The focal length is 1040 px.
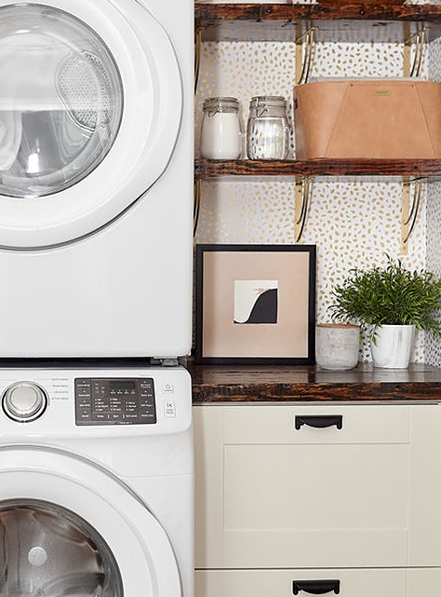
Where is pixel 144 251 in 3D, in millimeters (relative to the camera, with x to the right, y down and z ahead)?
(-148, -92, 2027)

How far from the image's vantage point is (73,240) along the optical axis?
6.56 feet

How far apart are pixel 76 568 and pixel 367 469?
70 cm

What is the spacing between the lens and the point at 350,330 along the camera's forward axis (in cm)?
262

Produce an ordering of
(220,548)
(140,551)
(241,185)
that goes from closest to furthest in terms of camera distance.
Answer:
(140,551) → (220,548) → (241,185)

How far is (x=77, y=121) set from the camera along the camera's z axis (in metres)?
2.04

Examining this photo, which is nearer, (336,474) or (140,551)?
(140,551)

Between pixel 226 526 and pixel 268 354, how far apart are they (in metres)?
0.63

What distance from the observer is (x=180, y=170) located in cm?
203

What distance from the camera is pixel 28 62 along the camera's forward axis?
203 centimetres

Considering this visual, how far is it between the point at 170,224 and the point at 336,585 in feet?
2.98

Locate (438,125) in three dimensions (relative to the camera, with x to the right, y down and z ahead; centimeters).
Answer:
(55, -43, 264)

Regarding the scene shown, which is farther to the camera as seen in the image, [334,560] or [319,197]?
[319,197]

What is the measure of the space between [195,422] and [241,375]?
0.79 ft

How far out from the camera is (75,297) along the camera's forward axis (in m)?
2.02

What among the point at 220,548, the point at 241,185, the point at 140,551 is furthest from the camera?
the point at 241,185

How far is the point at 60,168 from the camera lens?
6.70 ft

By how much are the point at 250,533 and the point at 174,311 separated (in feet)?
1.92

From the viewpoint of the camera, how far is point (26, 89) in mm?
2028

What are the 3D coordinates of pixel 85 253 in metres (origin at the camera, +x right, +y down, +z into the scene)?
(-0.26, -0.09, 2.01)

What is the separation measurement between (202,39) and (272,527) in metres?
1.30

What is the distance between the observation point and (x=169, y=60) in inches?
79.3
